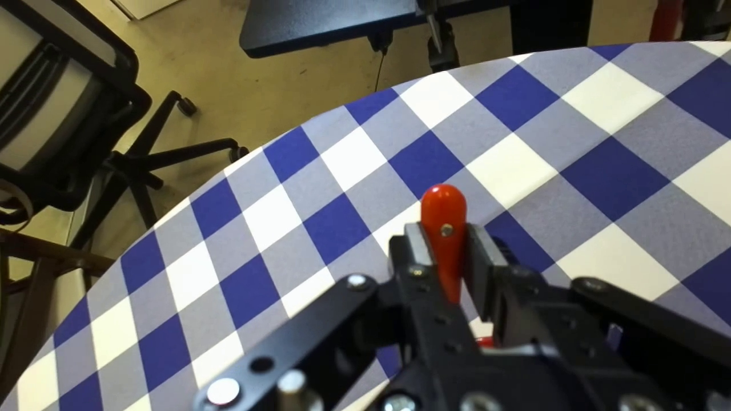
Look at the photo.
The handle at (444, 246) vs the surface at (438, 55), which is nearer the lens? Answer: the handle at (444, 246)
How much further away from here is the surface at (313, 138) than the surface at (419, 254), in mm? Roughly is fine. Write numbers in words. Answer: two hundred thirteen millimetres
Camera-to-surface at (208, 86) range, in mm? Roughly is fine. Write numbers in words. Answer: one thousand five hundred forty-five millimetres
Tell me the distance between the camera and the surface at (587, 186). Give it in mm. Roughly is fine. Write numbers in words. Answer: two hundred sixty millimetres
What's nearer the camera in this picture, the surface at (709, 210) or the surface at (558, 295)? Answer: the surface at (558, 295)
